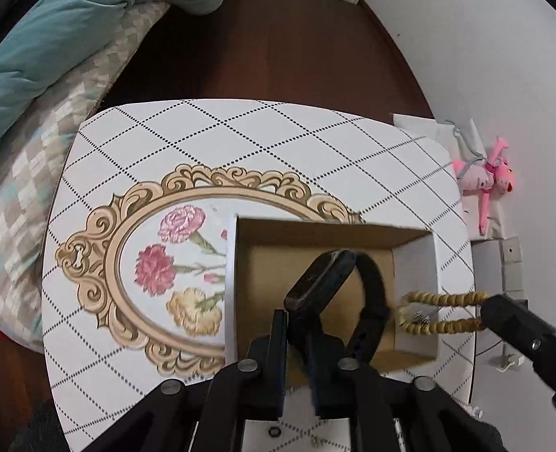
<question>How far from the camera would you say the spot at pixel <263, 352> is? Answer in centimetres. Return JSON.</question>
<answer>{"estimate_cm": 8.4}</answer>
<question>How far from the camera would you say the spot at pixel <169, 172> is? Answer in centimetres. Return JSON.</question>
<answer>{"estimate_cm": 24.6}</answer>
<question>How far from the camera would you say the spot at pixel <97, 130> is? Answer in centimetres. Return JSON.</question>
<answer>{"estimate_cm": 24.7}</answer>
<question>How far from the camera would you say the spot at pixel <151, 373> is? Answer in centimetres. Return JSON.</question>
<answer>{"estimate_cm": 18.6}</answer>
<question>How far from the camera would you say the spot at pixel <280, 261> is? Answer in centimetres. Return JSON.</question>
<answer>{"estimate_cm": 23.6}</answer>
